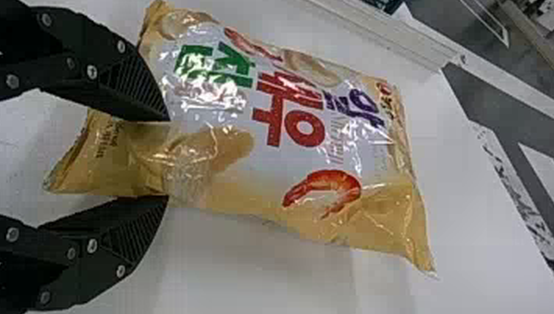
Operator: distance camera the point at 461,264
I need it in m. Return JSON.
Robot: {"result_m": 0.33}
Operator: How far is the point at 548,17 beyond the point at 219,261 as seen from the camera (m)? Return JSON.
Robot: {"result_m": 6.70}
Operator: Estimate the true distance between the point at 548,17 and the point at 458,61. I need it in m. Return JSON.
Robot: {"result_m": 5.53}
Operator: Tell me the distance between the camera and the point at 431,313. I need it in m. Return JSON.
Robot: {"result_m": 0.28}
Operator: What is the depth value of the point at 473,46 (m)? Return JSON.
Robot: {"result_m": 4.02}
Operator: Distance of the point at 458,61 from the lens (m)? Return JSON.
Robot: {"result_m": 3.33}
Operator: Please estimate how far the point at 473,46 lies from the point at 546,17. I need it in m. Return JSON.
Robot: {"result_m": 4.59}
